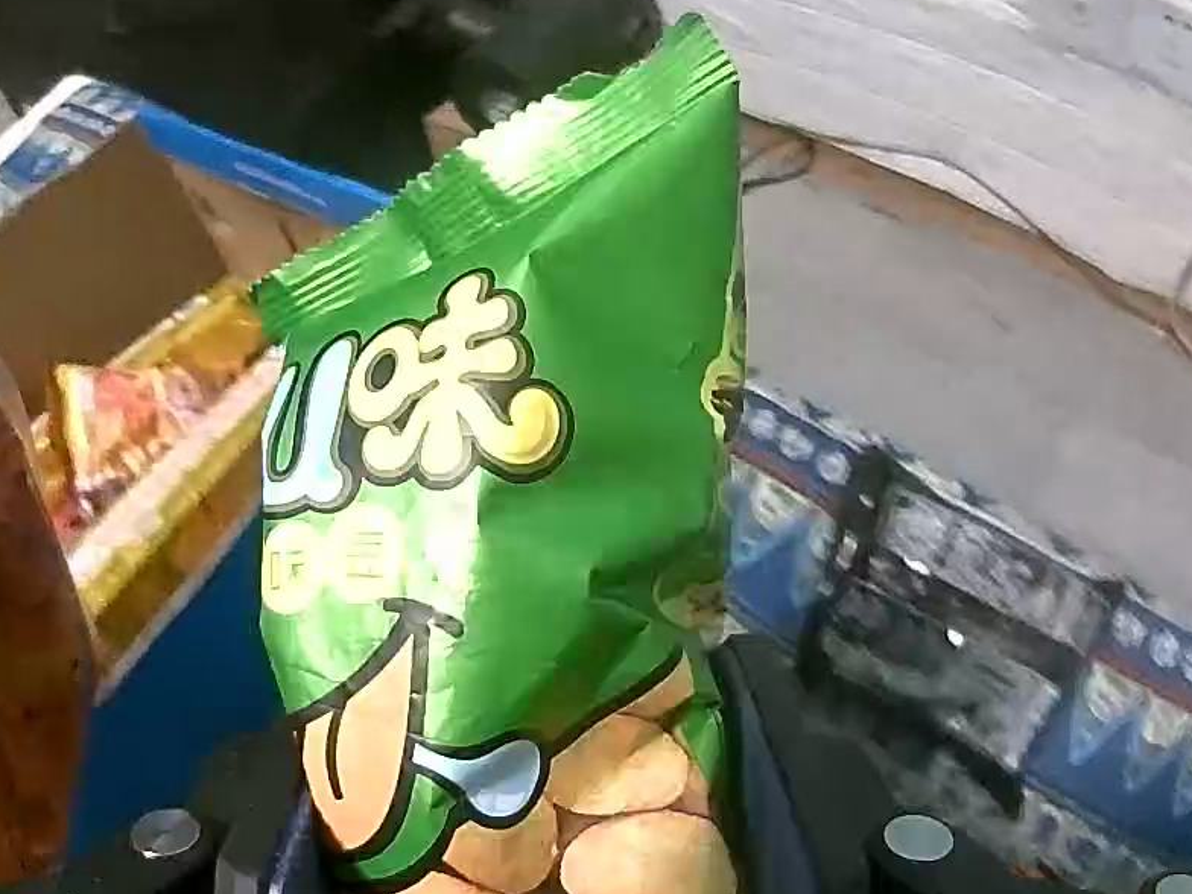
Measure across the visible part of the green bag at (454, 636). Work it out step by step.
True size: about 4.8 cm
Edge pixels: (271, 656), (720, 609)
Apparent size = sqrt((720 - 271)^2 + (656 - 609)^2) = 451 px
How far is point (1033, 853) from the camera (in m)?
0.261
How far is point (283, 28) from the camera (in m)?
0.736
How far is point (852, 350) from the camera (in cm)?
81.9
